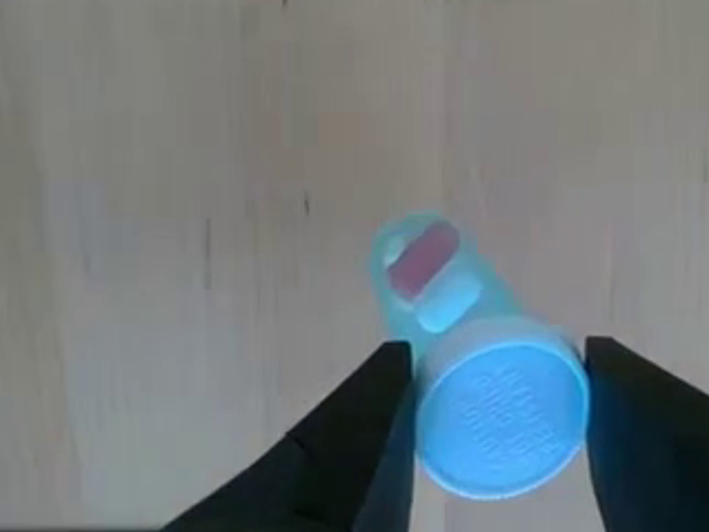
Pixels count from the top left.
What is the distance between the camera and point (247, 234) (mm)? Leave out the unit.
176
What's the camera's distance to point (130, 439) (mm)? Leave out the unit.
186
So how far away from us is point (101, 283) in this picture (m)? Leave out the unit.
0.176
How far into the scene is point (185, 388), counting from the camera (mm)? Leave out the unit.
184
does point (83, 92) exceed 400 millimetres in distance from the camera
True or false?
false
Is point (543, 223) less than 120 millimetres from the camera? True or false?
false
